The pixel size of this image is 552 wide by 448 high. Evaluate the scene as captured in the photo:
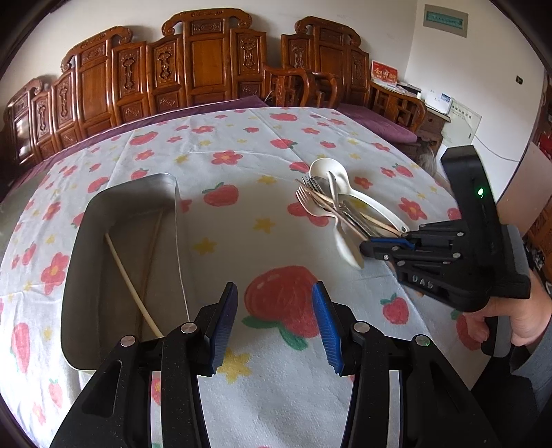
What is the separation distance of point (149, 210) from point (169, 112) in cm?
98.1

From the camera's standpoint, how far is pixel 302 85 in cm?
76.7

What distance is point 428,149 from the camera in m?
1.286

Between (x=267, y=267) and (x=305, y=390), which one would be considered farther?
(x=267, y=267)

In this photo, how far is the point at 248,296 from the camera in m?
0.189

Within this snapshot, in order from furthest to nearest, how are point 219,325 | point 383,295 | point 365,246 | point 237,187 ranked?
point 237,187
point 365,246
point 383,295
point 219,325

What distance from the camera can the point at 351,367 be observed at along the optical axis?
0.064 meters

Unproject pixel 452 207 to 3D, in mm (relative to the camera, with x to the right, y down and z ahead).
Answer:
(371, -57, 328)

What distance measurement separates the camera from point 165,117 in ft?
2.738

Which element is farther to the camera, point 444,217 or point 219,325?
point 444,217

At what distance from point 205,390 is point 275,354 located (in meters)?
0.067

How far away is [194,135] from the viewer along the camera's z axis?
42.0 cm

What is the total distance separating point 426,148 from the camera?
128.5 centimetres

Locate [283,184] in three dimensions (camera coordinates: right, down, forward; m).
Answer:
(0.012, -0.074, 0.307)

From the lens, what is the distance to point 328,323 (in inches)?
3.34

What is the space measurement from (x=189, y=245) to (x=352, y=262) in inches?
7.08

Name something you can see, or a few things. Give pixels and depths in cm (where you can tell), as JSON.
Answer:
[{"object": "rectangular metal tray", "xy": [82, 227]}, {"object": "strawberry-and-flower printed cloth", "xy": [269, 213], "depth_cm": 26.4}]

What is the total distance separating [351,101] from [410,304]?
5.049 feet
